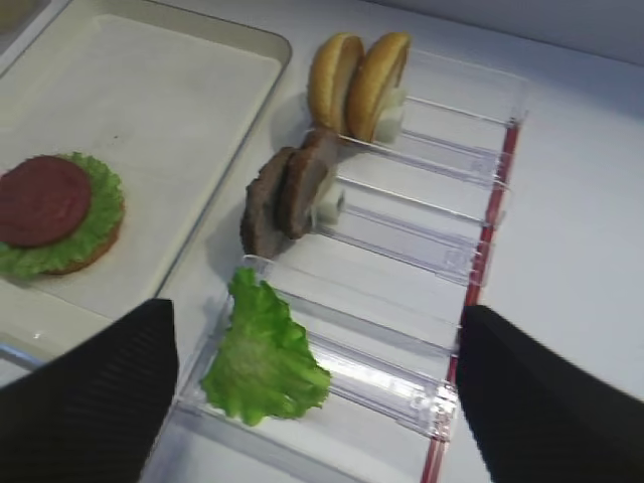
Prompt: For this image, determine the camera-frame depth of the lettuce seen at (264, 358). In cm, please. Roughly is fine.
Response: ~31 cm

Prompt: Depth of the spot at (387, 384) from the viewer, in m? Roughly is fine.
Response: ~0.36 m

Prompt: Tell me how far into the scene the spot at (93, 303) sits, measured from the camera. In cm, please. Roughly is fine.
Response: ~39 cm

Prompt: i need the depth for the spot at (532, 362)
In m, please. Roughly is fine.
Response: ~0.09 m

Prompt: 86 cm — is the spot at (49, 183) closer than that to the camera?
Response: yes

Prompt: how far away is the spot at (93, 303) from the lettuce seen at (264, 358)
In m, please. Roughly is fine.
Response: ~0.17 m

